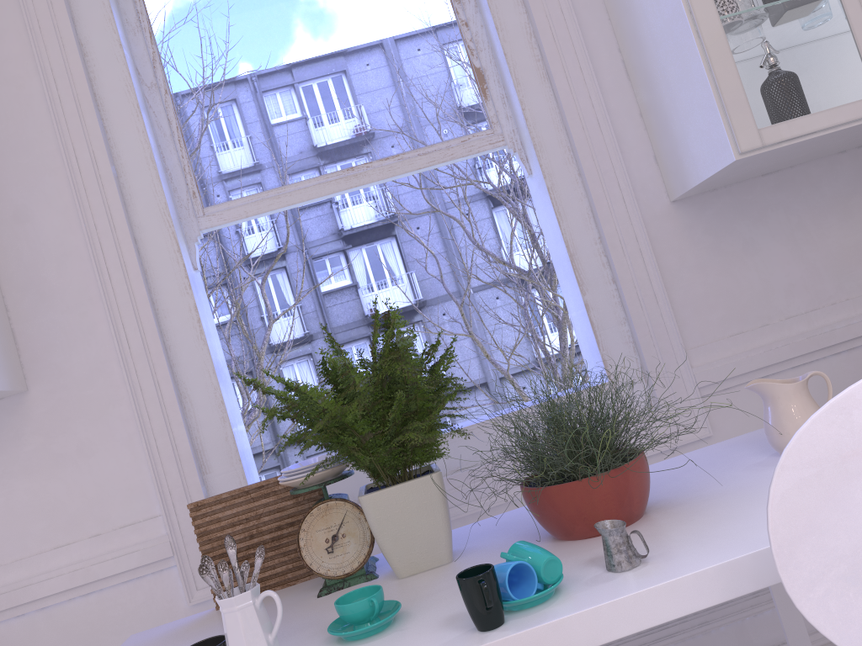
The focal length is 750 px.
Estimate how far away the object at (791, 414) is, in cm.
146.0
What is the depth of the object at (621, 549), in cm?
110.5
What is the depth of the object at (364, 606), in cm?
117.4
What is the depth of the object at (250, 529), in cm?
164.9
